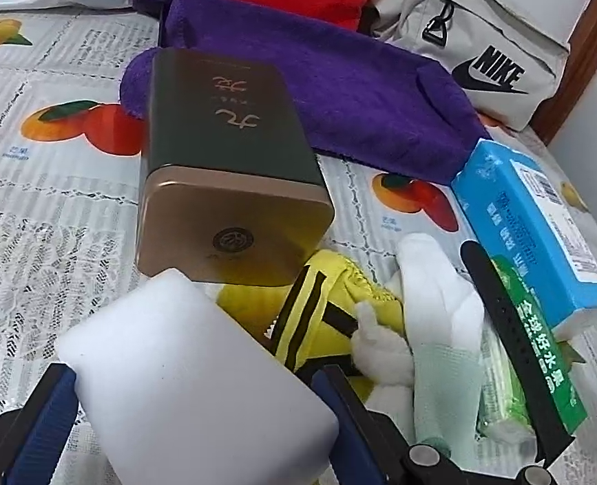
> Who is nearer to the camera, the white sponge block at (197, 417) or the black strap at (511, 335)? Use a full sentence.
Of the white sponge block at (197, 417) and the black strap at (511, 335), the one in front from the camera's view is the white sponge block.
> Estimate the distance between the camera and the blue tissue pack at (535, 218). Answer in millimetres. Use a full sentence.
The distance from the camera to the blue tissue pack at (535, 218) is 277 millimeters.
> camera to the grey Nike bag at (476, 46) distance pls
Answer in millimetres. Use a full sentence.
Seen from the camera, the grey Nike bag at (476, 46) lies at a depth of 480 millimeters.
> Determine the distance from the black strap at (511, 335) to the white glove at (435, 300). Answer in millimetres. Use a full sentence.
Measured in 3D, the distance from the black strap at (511, 335) to the white glove at (435, 300) is 58 millimeters.
